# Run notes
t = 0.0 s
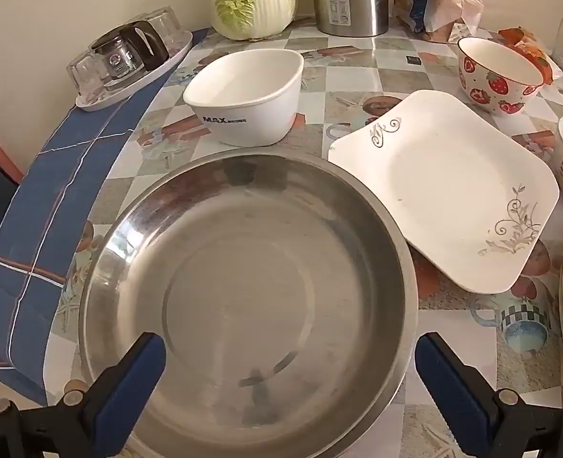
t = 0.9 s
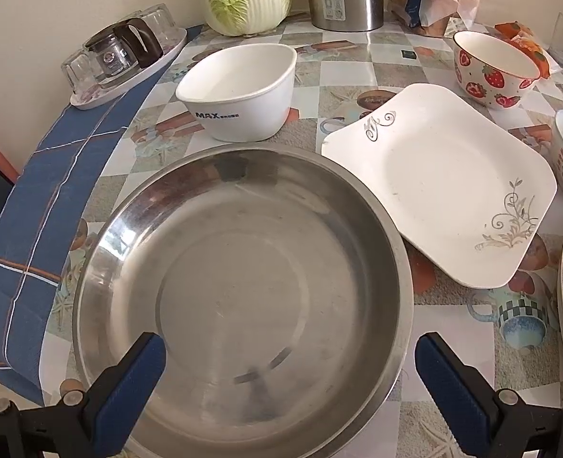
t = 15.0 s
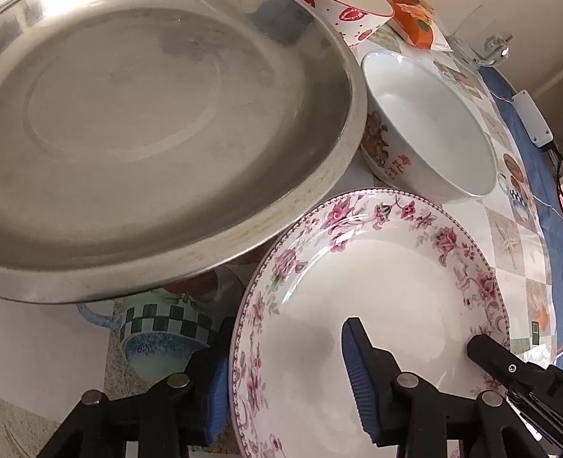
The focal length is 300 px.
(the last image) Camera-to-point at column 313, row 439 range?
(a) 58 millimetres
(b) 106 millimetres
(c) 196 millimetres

(b) 106 millimetres

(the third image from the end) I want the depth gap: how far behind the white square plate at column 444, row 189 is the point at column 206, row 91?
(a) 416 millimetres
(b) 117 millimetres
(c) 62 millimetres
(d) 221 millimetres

(c) 62 millimetres

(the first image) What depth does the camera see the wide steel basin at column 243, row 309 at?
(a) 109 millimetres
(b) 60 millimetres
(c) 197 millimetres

(c) 197 millimetres

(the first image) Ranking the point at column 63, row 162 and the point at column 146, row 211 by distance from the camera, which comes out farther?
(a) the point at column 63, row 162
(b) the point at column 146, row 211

(a) the point at column 63, row 162

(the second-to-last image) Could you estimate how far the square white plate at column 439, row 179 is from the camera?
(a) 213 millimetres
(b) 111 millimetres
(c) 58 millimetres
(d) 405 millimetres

(a) 213 millimetres

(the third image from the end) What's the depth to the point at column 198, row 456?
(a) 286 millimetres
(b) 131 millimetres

(b) 131 millimetres

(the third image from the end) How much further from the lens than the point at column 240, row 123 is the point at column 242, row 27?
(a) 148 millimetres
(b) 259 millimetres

(a) 148 millimetres

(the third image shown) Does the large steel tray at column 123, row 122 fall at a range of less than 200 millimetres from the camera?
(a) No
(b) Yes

(b) Yes

